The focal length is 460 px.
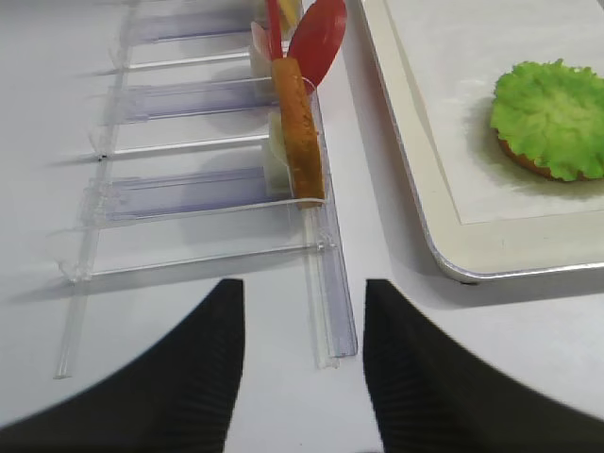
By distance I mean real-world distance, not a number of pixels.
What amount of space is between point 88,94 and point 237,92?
0.135 metres

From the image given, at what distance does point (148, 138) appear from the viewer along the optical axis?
0.387 meters

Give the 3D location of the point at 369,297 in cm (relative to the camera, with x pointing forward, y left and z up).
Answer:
(11.0, -1.6, -2.2)

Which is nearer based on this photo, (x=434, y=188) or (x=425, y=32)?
(x=434, y=188)

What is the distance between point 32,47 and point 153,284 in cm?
30.8

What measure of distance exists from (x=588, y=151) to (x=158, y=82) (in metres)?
0.355

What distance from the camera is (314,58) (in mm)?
356

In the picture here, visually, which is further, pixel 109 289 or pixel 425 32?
pixel 425 32

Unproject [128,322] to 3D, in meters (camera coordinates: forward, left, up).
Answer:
(0.297, 0.111, -0.075)

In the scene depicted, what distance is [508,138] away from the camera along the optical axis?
0.337m

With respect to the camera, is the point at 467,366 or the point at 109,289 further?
the point at 109,289

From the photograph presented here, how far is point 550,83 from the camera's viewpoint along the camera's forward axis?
1.197 feet

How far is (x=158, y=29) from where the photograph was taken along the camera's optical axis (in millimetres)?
468

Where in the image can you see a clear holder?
(190, 192)

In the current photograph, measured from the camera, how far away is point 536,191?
0.334 metres

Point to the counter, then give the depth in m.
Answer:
(528, 369), 0.269 m

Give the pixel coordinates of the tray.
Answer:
[436,205]

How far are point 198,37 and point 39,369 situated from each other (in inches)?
12.72

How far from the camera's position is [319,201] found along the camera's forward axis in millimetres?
296

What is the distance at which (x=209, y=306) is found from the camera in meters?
0.099
